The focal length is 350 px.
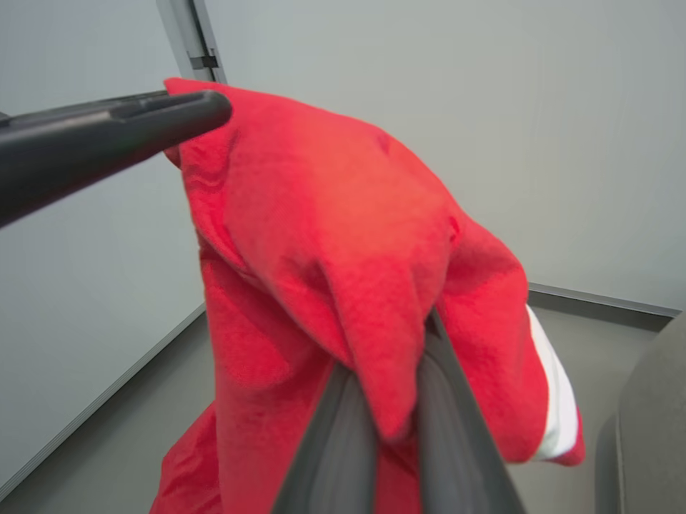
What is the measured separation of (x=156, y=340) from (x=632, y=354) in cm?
87.1

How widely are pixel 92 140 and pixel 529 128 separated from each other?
56.4cm

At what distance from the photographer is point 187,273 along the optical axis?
70.7cm

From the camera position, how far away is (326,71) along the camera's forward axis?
0.62 metres

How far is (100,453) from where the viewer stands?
612mm

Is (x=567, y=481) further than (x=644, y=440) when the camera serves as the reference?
Yes

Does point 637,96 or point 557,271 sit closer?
point 637,96

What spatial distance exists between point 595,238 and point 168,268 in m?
0.76

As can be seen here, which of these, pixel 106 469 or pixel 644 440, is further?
pixel 106 469

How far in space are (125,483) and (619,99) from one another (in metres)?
0.92

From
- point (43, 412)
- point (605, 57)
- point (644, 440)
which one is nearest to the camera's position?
point (644, 440)

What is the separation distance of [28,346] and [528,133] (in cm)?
77.7

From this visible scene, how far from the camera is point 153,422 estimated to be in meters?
0.65

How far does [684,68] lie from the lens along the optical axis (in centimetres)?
38.1

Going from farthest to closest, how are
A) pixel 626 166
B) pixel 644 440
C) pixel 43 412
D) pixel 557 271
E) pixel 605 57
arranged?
pixel 557 271 > pixel 43 412 > pixel 626 166 > pixel 605 57 > pixel 644 440

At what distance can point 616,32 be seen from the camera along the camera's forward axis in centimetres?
39.7

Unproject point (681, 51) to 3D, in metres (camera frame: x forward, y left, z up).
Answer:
(0.374, -0.421, 0.258)

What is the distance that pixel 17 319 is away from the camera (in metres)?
0.49

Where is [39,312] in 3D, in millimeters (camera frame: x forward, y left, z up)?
(508, 409, -75)

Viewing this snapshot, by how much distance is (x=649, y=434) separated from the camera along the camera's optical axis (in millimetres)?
301

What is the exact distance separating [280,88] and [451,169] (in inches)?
14.06

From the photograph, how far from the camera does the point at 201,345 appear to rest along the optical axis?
0.78 meters

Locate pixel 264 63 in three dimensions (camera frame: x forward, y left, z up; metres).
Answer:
(0.665, 0.146, 0.361)
